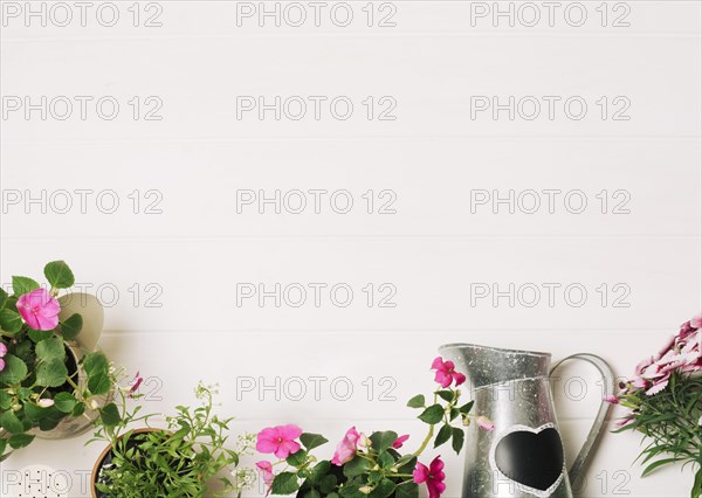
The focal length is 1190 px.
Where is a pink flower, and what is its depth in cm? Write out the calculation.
Position in the image: (279, 441)
Endpoints: (256, 443), (298, 436)
Apparent size = sqrt((298 - 256)**2 + (443 - 436)**2) = 43 px
Real size ~ 3.8 cm
Distance = focal length * real size / apparent size = 1190 * 3.8 / 43 = 105.2 cm
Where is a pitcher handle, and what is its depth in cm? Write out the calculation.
Position in the image: (599, 414)
Endpoints: (573, 482), (596, 355)
Apparent size = sqrt((596 - 573)**2 + (482 - 355)**2) = 129 px
Real size ~ 12.1 cm
Distance = focal length * real size / apparent size = 1190 * 12.1 / 129 = 111.6 cm
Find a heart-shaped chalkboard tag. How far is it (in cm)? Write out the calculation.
Position in the image: (531, 457)
Endpoints: (495, 448), (563, 464)
Apparent size = sqrt((563 - 495)**2 + (464 - 448)**2) = 70 px
Real size ~ 6.2 cm
Distance = focal length * real size / apparent size = 1190 * 6.2 / 70 = 105.4 cm
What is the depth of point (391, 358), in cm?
116.7
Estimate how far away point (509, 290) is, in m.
1.171
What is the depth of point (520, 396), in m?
1.067
